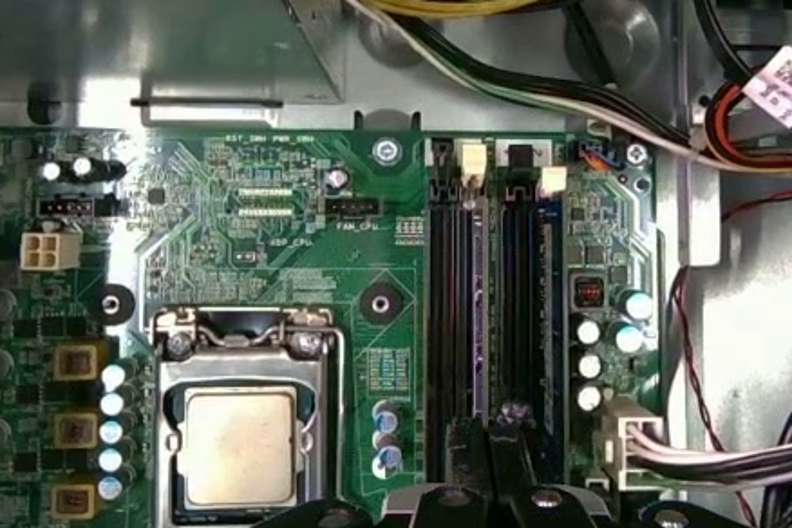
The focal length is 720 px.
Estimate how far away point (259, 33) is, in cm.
13.1
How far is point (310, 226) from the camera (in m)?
0.205
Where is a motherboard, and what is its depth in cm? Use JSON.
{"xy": [149, 339], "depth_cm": 19.7}
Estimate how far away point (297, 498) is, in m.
0.195
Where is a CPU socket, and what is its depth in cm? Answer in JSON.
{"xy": [250, 380], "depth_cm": 19.6}
